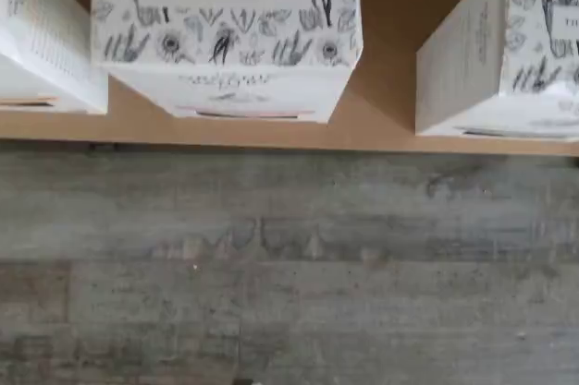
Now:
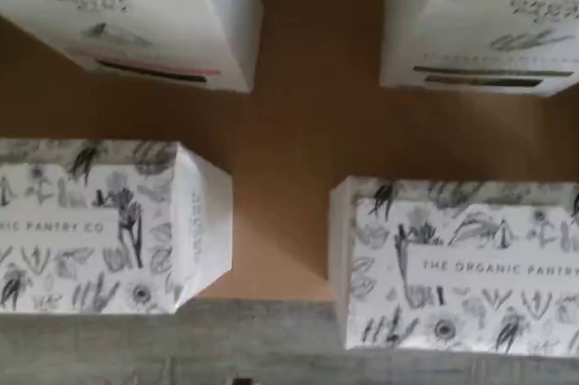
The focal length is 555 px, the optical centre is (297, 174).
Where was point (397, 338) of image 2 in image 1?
[542, 83]
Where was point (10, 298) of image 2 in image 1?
[221, 53]
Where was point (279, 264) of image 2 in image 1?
[371, 118]
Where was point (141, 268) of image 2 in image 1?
[330, 27]
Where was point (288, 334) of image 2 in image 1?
[365, 198]
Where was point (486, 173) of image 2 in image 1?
hidden
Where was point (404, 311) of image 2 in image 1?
[549, 61]
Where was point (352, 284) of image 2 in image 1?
[507, 39]
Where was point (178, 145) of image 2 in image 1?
out of view
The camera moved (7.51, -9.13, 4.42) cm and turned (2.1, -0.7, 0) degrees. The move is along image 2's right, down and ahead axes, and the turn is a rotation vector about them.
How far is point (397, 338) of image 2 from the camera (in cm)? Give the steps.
In image 1: (542, 83)
Lens distortion: small
With the camera's turn undone = (542, 83) rotated by (-2.1, 0.7, 0) degrees = (549, 103)
Disparity in y = 103 − 338 = -235 px
Pixels from centre = 103 − 174 = -71 px
Depth = (focal length × move down − pixels from centre × move ahead) ÷ disparity = (555 × (-9.13) − (-71) × 4.42) ÷ (-235) = (-5067.15 − (-313.82)) ÷ (-235) = -4753.33 ÷ (-235) = 20.2 cm
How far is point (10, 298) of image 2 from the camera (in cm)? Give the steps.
In image 1: (221, 53)
Lens distortion: small
With the camera's turn undone = (221, 53) rotated by (-2.1, 0.7, 0) degrees = (228, 74)
Disparity in y = 74 − 298 = -224 px
Pixels from centre = 74 − 174 = -100 px
Depth = (focal length × move down − pixels from centre × move ahead) ÷ disparity = (555 × (-9.13) − (-100) × 4.42) ÷ (-224) = (-5067.15 − (-442)) ÷ (-224) = -4625.15 ÷ (-224) = 20.6 cm
